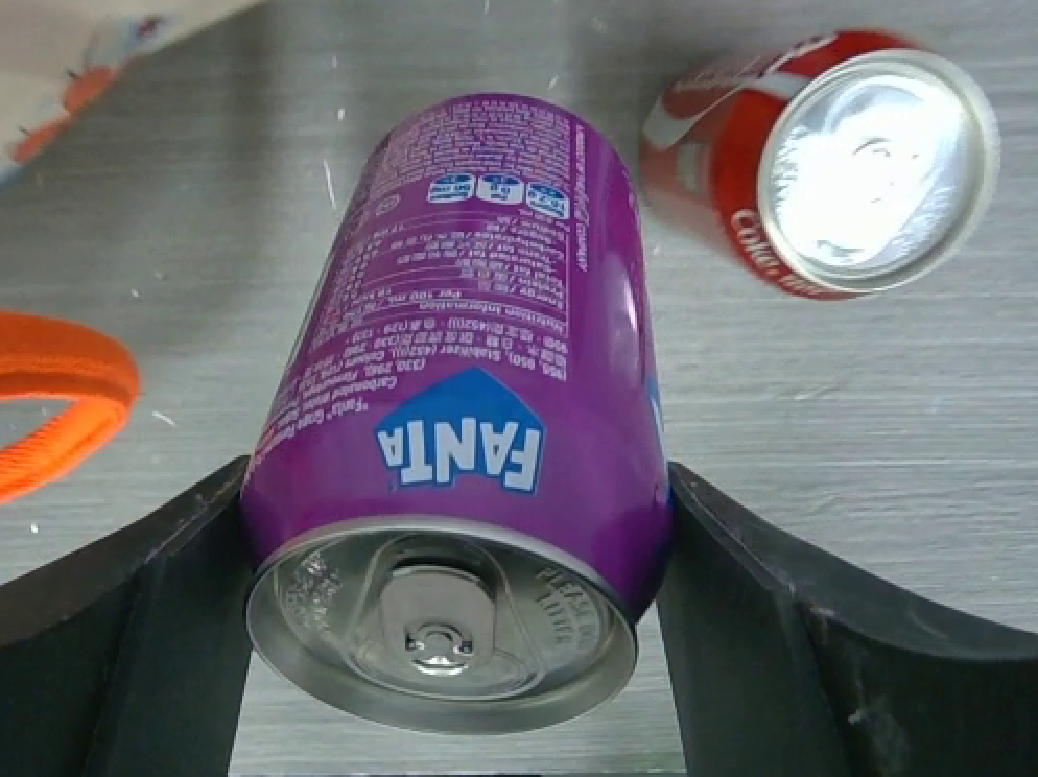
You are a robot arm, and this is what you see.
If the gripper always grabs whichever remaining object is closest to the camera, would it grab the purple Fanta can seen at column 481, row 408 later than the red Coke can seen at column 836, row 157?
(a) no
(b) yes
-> a
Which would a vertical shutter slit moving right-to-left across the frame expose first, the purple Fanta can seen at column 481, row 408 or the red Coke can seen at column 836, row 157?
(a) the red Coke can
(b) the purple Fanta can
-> a
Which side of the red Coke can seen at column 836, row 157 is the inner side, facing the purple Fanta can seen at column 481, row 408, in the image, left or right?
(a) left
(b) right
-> a
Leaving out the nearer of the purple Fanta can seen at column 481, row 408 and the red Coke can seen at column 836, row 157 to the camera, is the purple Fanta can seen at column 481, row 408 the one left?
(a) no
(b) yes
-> a
